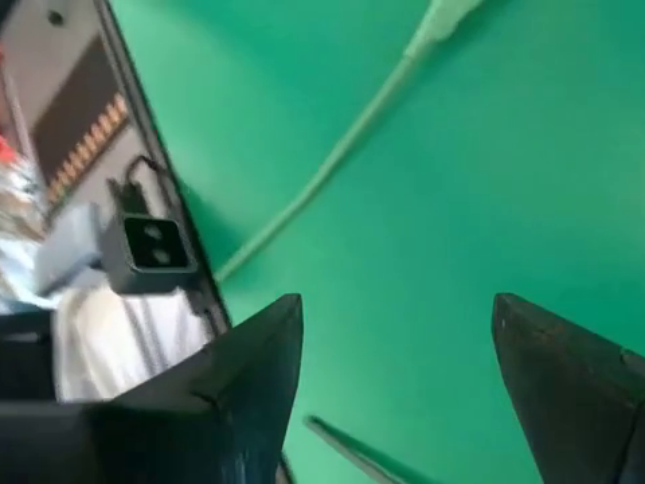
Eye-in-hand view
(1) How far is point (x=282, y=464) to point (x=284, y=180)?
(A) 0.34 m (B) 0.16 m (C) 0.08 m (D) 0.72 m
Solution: B
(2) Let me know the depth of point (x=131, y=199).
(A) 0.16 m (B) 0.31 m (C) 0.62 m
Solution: B
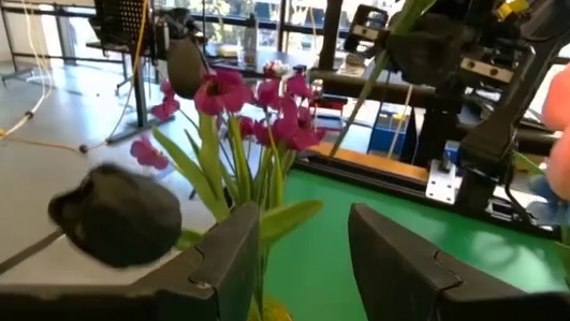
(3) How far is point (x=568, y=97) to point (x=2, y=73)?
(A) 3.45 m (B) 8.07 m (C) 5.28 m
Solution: C
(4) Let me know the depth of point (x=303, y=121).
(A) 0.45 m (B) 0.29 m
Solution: B
